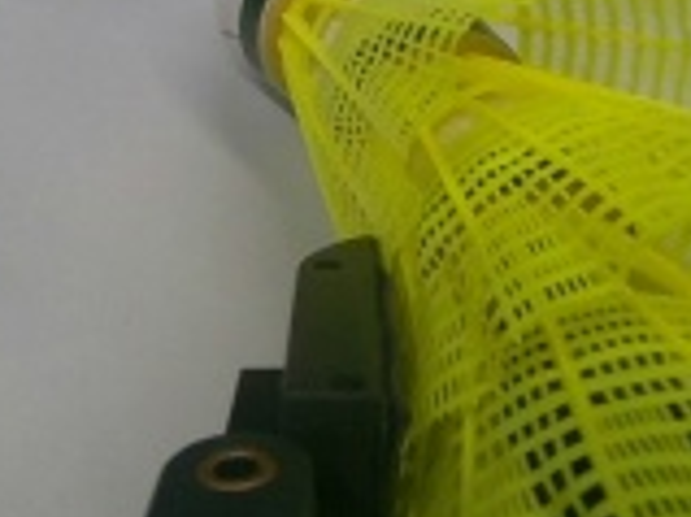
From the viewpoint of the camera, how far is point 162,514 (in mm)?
65

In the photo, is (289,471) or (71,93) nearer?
(289,471)

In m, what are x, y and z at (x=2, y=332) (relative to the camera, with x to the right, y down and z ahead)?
(-0.049, 0.011, 0.136)

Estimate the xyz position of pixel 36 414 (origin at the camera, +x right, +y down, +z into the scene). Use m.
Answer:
(-0.041, 0.021, 0.128)

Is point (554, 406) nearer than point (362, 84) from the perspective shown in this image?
Yes

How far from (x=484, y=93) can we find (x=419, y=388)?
33 mm

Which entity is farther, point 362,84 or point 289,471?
point 362,84

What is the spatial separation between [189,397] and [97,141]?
0.050 metres

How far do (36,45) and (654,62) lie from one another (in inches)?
4.25

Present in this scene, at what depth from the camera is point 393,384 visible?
80 millimetres

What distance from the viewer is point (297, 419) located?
7.6cm

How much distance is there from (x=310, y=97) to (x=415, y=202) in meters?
0.033

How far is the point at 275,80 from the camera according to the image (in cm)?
14.6

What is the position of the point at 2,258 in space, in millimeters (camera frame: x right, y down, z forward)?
(-51, 0, 143)

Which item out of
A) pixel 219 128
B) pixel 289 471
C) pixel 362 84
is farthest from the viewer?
pixel 219 128

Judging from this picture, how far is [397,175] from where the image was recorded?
9.4cm

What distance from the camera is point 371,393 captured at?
0.076 m

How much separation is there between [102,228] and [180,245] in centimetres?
1.3

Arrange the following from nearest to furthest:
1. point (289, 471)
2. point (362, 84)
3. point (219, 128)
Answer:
1. point (289, 471)
2. point (362, 84)
3. point (219, 128)

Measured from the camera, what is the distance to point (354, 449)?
2.95 inches

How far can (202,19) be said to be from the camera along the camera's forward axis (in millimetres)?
173

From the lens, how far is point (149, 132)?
0.516 feet
